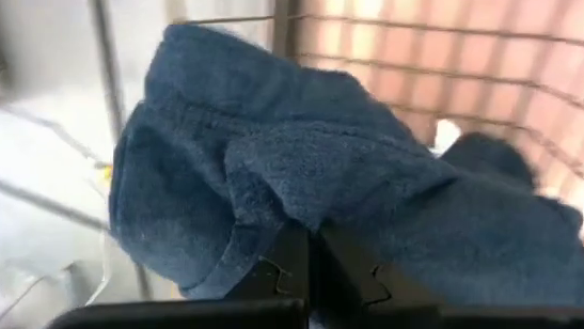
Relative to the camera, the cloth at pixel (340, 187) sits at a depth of 0.10 m.
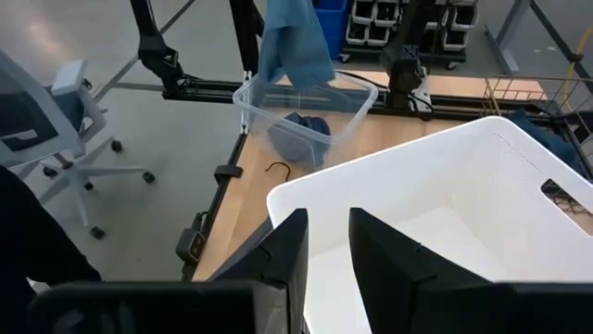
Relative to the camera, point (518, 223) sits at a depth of 0.46 m.
